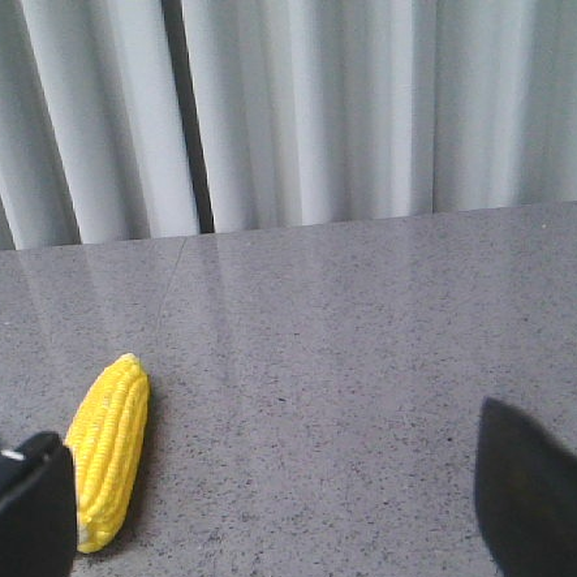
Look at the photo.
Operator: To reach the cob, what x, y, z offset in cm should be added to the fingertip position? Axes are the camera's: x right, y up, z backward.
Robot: (-10.3, -5.4, -28.1)
